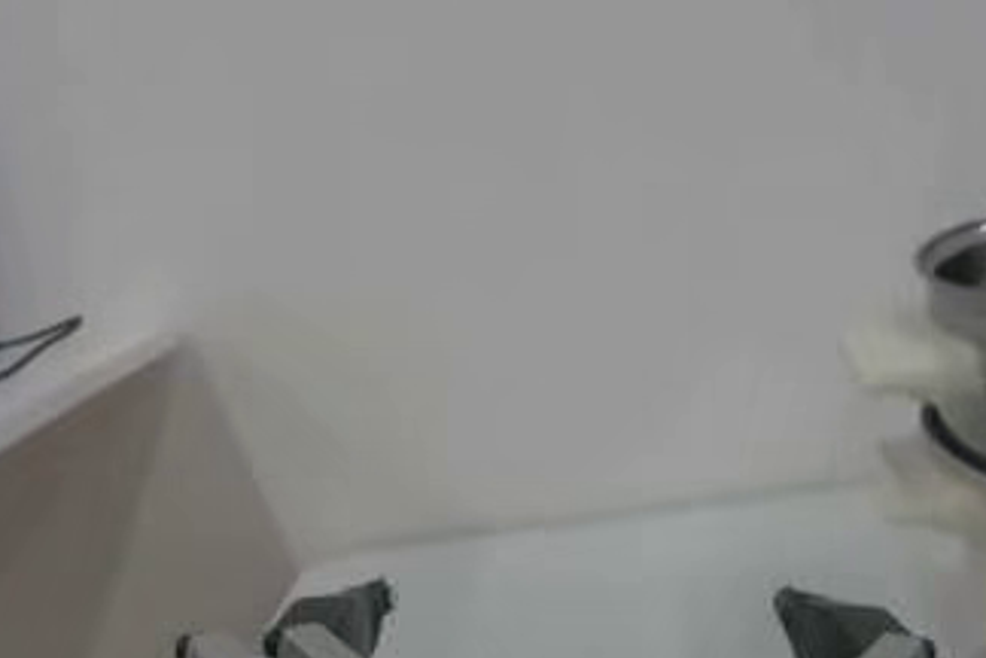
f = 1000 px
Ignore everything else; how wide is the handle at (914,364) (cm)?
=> Approx. 5.0 cm
